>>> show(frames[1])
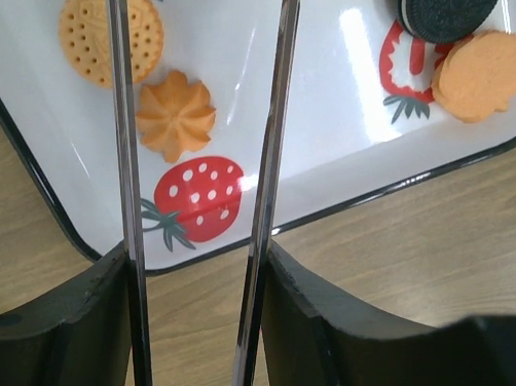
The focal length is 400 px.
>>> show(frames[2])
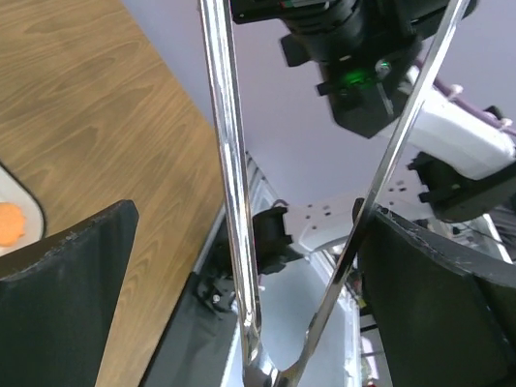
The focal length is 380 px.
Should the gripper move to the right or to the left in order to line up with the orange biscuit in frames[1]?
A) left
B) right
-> A)
